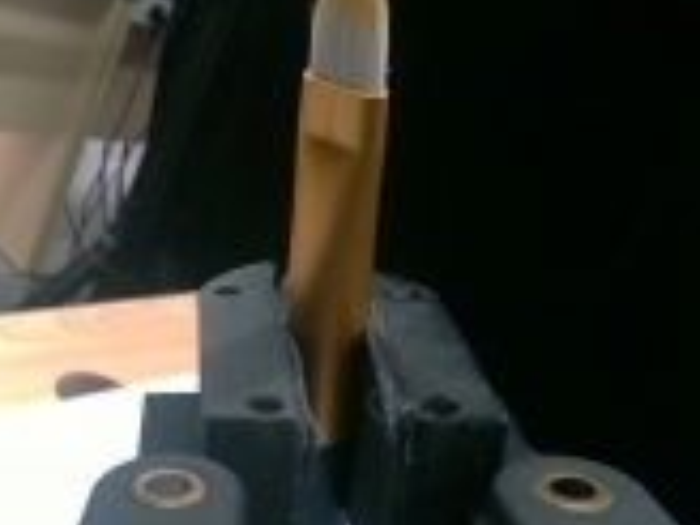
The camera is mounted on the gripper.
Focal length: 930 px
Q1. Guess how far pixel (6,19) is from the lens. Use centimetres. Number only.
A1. 168

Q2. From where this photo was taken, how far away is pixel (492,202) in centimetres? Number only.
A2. 136

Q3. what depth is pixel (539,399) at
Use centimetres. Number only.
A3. 133

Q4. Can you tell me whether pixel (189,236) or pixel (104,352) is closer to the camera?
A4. pixel (104,352)

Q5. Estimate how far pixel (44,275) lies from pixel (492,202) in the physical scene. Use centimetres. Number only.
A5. 110

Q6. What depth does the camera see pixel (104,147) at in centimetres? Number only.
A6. 192

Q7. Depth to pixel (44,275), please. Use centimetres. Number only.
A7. 201

